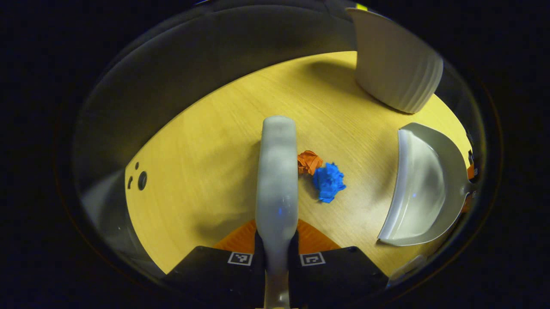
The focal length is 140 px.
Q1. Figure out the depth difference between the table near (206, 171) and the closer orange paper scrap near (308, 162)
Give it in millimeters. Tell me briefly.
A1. 38 millimeters, approximately.

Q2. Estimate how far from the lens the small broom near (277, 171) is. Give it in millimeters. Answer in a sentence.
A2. That's 119 millimeters.

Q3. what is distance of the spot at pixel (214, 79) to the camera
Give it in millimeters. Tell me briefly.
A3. About 258 millimeters from the camera.

